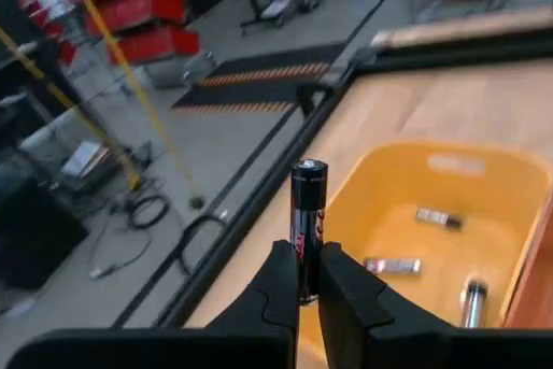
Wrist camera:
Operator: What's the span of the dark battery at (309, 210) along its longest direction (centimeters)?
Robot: I make the dark battery at (309, 210) about 4.0cm.
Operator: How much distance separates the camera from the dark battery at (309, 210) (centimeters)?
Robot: That's 9.7cm.
